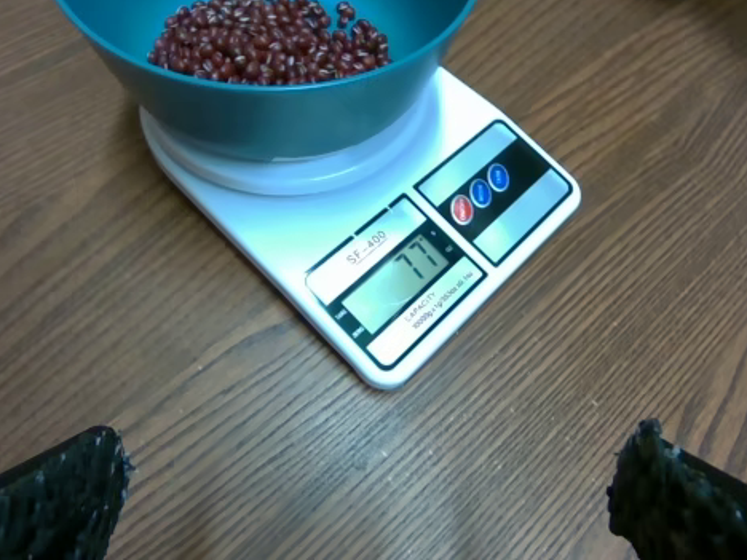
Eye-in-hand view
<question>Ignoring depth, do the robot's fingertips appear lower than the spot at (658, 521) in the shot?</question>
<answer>No.</answer>
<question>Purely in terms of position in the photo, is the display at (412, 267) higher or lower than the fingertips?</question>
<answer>The display at (412, 267) is higher in the photo.</answer>
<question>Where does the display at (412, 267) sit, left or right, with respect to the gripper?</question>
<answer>Going by the photo, right.</answer>
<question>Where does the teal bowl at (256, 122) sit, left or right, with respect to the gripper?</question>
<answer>Going by the photo, left.</answer>
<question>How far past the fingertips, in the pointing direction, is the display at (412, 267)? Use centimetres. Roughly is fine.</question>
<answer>Roughly 14 cm.</answer>
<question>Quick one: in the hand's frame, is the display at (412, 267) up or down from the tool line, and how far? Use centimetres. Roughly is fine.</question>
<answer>In the gripper's frame, the vertical correction needed to align with the display at (412, 267) is 3 cm down.</answer>
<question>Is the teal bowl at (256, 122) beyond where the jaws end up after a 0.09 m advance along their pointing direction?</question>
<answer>Yes.</answer>
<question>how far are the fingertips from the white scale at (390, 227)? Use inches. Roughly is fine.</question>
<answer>6 in from the fingertips.</answer>
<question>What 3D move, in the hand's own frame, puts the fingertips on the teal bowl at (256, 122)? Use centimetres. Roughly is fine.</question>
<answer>Shift 4 cm left, 4 cm up and 12 cm forward.</answer>
